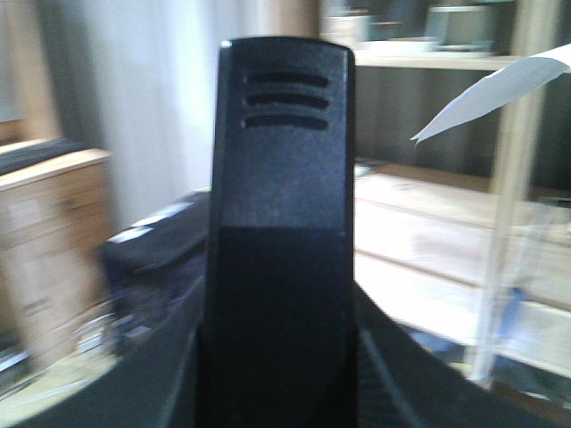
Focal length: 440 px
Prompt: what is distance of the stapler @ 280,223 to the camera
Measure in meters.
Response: 0.094

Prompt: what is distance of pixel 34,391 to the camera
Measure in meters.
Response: 1.580

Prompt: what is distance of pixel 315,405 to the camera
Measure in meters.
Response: 0.086

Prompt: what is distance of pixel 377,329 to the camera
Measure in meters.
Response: 0.093

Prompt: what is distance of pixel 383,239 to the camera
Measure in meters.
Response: 1.056

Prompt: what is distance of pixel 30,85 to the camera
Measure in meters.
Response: 1.695

